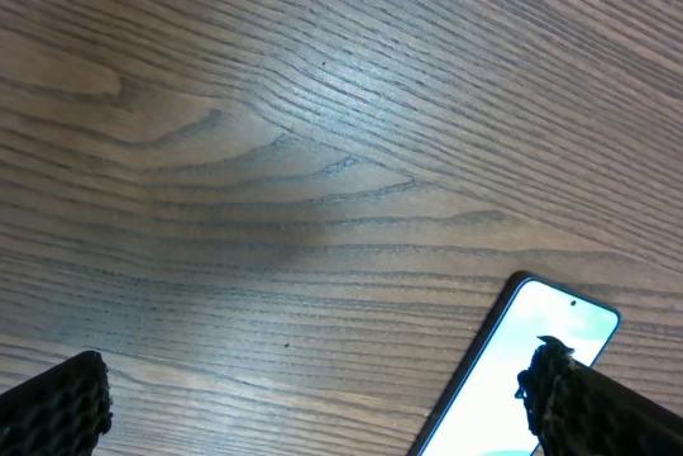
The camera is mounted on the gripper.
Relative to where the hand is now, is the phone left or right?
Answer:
Right!
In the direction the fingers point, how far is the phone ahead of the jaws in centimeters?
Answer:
I'd say 9.5 centimetres.
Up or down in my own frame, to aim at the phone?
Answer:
Down, toward the phone.
